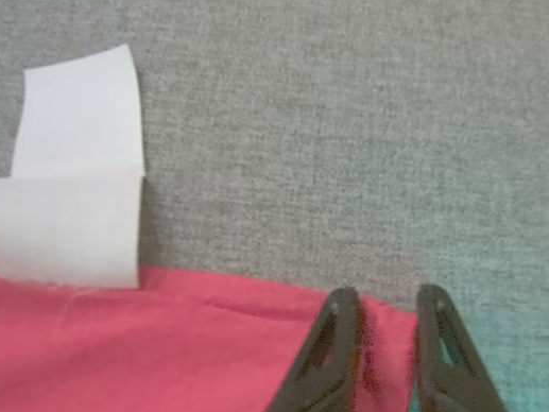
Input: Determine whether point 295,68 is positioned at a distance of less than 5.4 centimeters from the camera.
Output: No
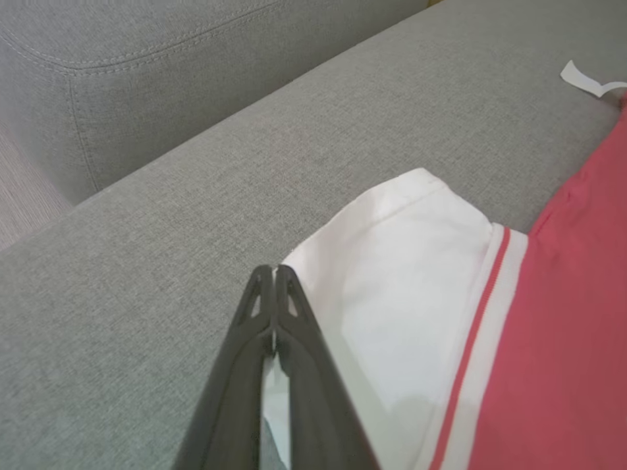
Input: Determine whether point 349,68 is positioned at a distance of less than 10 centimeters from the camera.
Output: No
